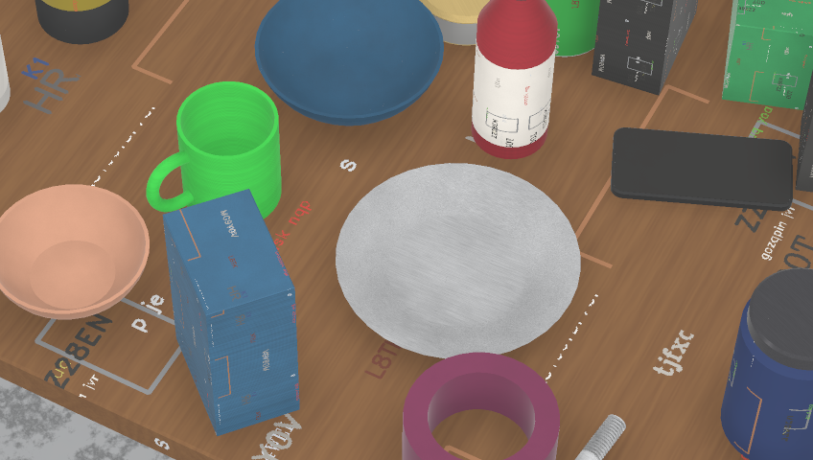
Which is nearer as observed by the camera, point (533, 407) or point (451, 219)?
point (533, 407)

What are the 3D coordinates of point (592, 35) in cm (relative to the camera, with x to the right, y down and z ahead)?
(15.2, -15.8, 190.5)

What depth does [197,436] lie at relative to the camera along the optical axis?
1.691 m

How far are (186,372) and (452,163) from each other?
273mm

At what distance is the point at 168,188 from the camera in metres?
1.830

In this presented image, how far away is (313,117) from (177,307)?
22.4 cm

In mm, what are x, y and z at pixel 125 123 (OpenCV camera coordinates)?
(-225, -86, 1870)

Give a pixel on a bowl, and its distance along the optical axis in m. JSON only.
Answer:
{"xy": [349, 57], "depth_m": 1.911}

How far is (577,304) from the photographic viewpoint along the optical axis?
5.799 ft

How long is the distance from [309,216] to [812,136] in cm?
39.2

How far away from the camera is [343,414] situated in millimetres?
1704

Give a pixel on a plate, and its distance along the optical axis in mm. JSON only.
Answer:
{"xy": [457, 261], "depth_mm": 1786}

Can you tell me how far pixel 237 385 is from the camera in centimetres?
165.0

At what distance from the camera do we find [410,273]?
177.8 cm

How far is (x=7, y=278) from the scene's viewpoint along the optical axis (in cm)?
175.2

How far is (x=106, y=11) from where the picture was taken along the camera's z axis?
1.903 meters

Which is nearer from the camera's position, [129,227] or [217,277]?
[217,277]

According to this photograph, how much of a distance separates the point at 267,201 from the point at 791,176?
41.2cm

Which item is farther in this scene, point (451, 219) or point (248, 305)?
point (451, 219)
